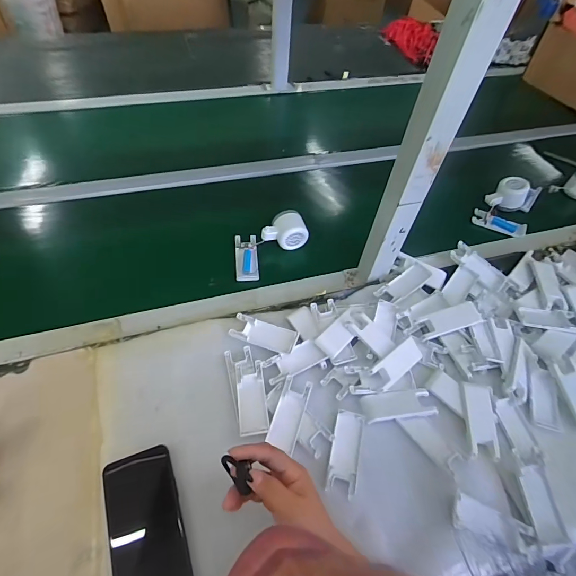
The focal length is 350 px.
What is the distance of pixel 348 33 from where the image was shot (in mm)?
1344

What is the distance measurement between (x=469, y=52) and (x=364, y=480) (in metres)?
0.479

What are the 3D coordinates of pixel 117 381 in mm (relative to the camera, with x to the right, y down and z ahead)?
(-244, 134, 497)

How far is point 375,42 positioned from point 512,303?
1181mm

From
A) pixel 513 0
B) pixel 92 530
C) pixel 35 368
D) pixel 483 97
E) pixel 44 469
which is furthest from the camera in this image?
pixel 483 97

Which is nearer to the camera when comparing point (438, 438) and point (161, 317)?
point (438, 438)

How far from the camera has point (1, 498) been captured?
42.2 centimetres

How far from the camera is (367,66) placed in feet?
4.415

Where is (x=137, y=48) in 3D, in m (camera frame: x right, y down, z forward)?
(-0.525, -0.836, 1.213)

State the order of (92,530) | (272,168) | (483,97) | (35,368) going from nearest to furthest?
(92,530)
(35,368)
(272,168)
(483,97)

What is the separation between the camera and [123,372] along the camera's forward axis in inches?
19.87

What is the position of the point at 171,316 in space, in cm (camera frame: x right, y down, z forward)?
(-19.4, 4.8, 57.5)

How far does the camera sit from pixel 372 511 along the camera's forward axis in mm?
422

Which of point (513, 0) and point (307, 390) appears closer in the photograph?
point (513, 0)

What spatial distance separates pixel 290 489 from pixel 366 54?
1511 mm

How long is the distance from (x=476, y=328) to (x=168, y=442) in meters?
0.481

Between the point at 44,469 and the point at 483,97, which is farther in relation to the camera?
the point at 483,97

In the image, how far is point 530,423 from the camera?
1.601 feet

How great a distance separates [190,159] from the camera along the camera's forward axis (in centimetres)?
126.2

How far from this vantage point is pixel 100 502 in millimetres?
411

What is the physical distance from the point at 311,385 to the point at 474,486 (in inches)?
9.12

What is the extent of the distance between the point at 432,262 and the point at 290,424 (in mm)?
399

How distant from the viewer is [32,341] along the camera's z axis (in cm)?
52.3
